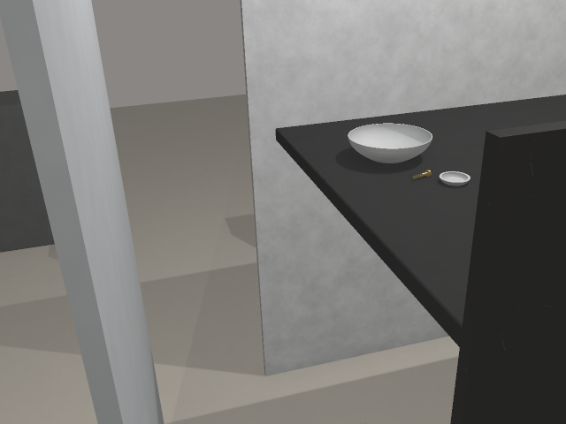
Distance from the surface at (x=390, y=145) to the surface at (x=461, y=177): 19.8 centimeters
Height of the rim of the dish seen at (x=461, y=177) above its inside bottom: 0.7 centimeters
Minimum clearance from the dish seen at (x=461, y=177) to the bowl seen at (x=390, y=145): 6.6 centimeters
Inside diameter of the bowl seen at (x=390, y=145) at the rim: 15.5 centimeters
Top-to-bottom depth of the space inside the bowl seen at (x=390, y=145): 3.9 centimeters
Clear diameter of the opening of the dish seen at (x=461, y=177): 4.3 centimeters
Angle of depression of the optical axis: 25 degrees
